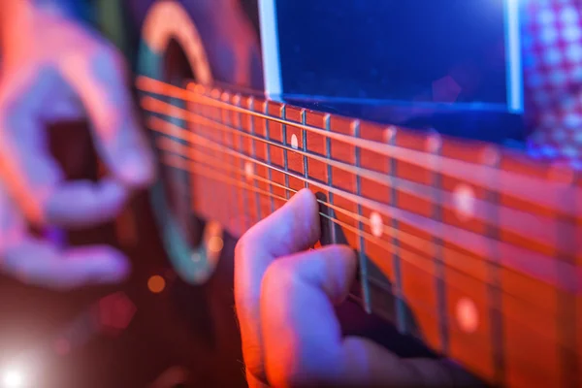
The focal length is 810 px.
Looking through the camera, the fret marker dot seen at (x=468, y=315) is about 17.5 centimetres away.
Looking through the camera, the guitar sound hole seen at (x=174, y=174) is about 39.0 centimetres away.
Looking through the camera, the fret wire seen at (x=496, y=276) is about 16.6 centimetres away.
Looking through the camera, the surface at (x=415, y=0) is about 24.7 centimetres away.
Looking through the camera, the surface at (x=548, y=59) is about 28.1 centimetres away.
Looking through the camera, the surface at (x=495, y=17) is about 25.2 centimetres away.
